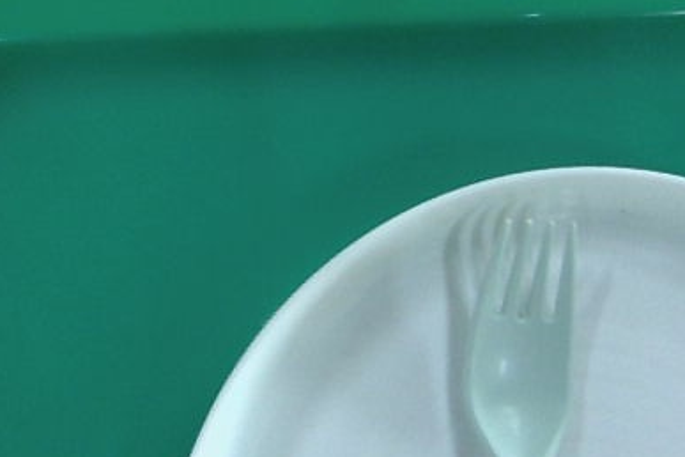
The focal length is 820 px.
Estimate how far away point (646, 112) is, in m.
0.209
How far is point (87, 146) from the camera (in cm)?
20.3
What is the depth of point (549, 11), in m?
0.207
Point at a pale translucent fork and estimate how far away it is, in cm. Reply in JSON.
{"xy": [515, 383], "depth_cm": 19.2}
